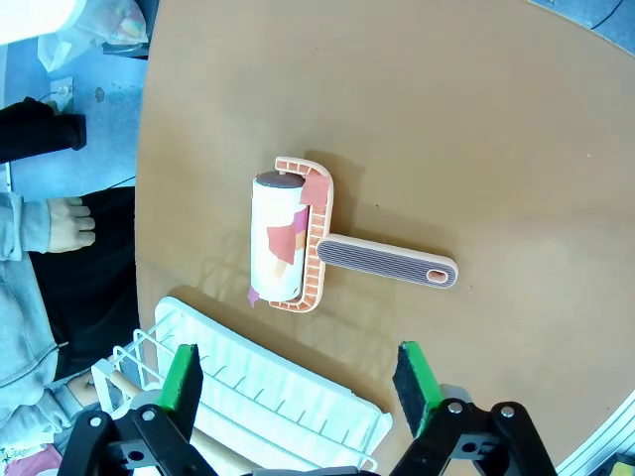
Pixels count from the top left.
Input: Distance from camera to the point at <422, 29>: does it exceed 50cm? True or false?
Output: false
Input: Is the roller at <298, 238> further away from the camera than the point at <331, 326>? True or false?
Output: false
Input: Find the depth of the point at <28, 186>.
Output: 135.3cm
Input: From where the camera is, is the point at <220, 235> the more distant one compared to the point at <626, 223>? True or false?
Output: true
